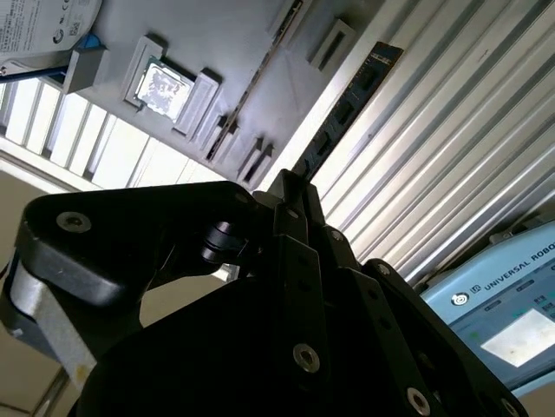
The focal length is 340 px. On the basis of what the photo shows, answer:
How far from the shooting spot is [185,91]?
26.8cm

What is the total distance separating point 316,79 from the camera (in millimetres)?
274

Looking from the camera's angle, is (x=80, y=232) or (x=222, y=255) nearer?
(x=80, y=232)

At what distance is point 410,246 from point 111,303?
1.102ft

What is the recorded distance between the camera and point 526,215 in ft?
1.10

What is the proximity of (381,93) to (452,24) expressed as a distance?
68mm

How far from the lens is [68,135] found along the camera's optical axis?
0.31 meters

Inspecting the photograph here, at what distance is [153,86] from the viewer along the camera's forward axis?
266mm

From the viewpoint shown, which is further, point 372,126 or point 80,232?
point 372,126

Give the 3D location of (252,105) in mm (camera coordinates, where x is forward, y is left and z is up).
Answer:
(283, 20, 84)

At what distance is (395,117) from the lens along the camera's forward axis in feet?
0.96

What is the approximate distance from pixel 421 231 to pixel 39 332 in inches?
13.25

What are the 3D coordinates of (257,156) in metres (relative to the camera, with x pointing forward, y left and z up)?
(0.282, 0.016, 0.042)

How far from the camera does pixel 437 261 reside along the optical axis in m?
0.36

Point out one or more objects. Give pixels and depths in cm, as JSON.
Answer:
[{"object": "ram", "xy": [351, 100], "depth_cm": 14.3}]

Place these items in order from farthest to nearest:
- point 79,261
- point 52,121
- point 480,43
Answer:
point 52,121, point 480,43, point 79,261

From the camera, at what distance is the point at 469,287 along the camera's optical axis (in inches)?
13.02

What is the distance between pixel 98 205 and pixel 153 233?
0.047 ft
